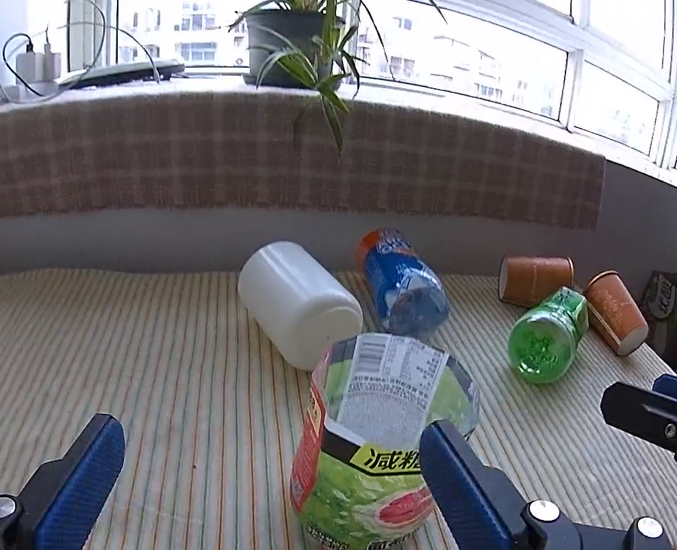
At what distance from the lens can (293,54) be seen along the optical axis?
0.37 metres

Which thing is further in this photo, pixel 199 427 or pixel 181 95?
pixel 181 95

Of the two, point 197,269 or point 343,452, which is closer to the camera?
point 343,452

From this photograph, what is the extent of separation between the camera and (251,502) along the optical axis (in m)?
0.21

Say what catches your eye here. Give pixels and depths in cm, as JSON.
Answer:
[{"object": "striped cloth", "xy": [164, 390], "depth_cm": 27.9}, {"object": "green-labelled cup", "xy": [363, 452], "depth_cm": 15.6}]

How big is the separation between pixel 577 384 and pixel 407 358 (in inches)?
10.20

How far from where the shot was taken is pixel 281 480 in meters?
0.23

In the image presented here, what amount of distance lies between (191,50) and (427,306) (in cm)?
104.4

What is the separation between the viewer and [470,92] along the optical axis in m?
1.28

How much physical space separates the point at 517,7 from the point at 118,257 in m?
1.41

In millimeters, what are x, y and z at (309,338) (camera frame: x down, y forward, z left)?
(46, 301, 20)

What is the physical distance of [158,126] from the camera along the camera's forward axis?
15.65 inches

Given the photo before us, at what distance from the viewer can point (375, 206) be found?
19.79 inches

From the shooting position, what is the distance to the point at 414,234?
1.753 feet

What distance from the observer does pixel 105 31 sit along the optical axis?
856 mm

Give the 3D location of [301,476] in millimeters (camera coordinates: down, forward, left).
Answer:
(99, 191, 16)

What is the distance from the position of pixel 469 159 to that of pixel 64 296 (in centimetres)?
49.3

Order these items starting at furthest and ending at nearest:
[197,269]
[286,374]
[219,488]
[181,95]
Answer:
1. [197,269]
2. [181,95]
3. [286,374]
4. [219,488]
